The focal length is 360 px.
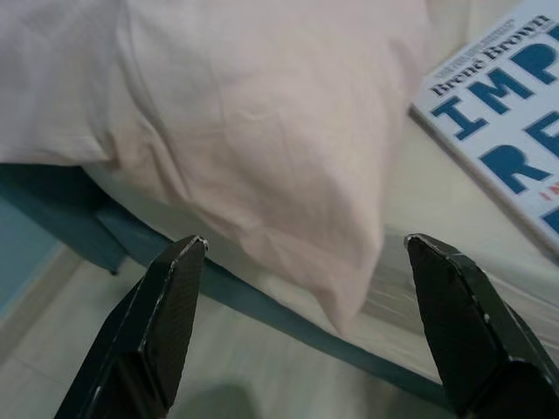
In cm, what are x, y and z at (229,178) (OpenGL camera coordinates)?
(-3.3, 2.0, -21.8)

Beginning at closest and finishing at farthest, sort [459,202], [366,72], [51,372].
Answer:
1. [366,72]
2. [459,202]
3. [51,372]

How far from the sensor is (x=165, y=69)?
19.7 cm

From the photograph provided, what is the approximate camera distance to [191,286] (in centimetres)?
10.0

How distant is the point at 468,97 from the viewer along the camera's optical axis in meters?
0.302

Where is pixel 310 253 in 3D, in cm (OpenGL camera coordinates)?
(1.7, -2.7, -22.1)

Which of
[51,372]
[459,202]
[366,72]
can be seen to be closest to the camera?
[366,72]

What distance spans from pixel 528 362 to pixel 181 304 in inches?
2.93

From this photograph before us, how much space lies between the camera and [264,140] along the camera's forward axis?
0.652 ft

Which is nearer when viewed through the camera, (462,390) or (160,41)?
(462,390)

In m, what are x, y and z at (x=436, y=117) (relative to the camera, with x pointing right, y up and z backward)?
(0.135, 0.082, -0.309)

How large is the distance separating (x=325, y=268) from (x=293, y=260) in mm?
24

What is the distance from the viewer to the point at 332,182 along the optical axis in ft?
0.653

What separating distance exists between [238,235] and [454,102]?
0.722ft

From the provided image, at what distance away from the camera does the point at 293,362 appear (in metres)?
0.638

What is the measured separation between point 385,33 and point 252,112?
126 mm

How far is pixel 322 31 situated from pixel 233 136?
0.288 ft

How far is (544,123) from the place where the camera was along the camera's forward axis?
26.9cm

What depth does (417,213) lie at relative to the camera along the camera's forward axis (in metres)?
0.272

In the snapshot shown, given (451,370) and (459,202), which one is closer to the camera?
(451,370)

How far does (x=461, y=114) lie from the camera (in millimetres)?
299

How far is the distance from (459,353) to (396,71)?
21.8 cm

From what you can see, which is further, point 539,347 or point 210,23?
point 210,23
